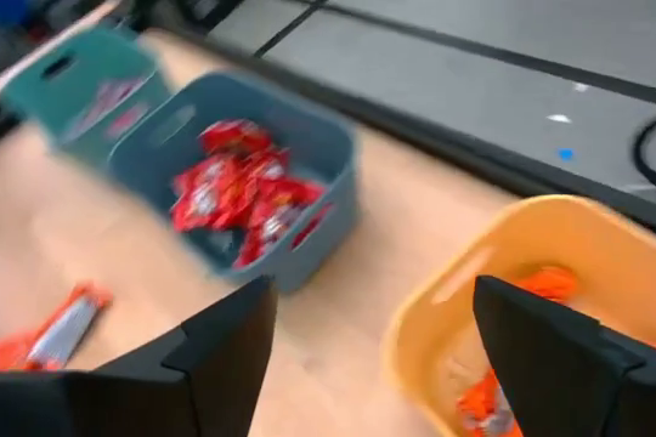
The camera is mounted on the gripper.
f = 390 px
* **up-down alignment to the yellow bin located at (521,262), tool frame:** down 5.9 cm
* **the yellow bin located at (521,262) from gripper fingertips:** 17.9 cm
